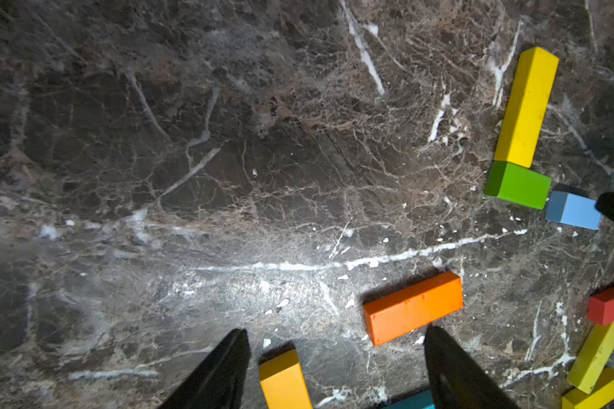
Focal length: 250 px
1. on the wrist cam picture how far up or down is the long yellow block located at (600, 344) from where the fingers aim
Down: 19.6 cm
2. can u tell if the green block located at (521, 186) is left or right of gripper
Right
3. From the tips of the fingers, how far forward along the approach axis is the orange block located at (416, 306)?
8.3 cm
4. Which way, and how far, should the hand shift sideways to be centered on the orange block located at (416, 306)?
Right: 6.9 cm
5. Work out how far left or right the long yellow block located at (600, 344) is from the claw.
Right: 32.4 cm
